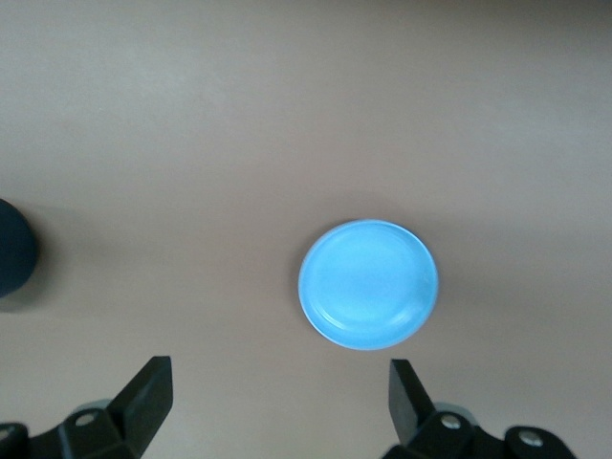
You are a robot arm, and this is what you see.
Is the plate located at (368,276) positioned to the left or right of the gripper in this frame? Use a full sentence.
Answer: To line up with the plate, the gripper must shift right.
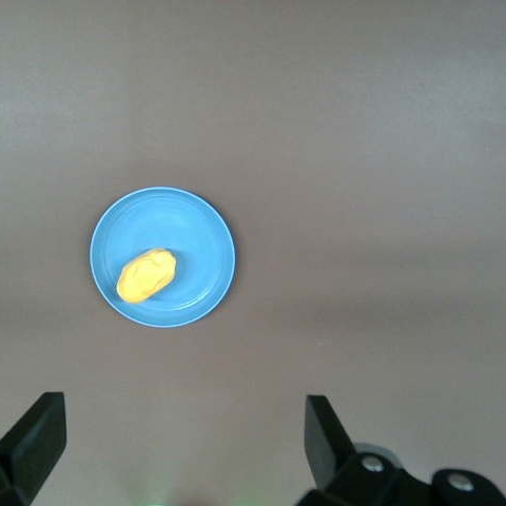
Is the potato positioned to the left or right of the gripper in this frame? Use a full sentence.
Answer: To line up with the potato, the gripper must shift left.
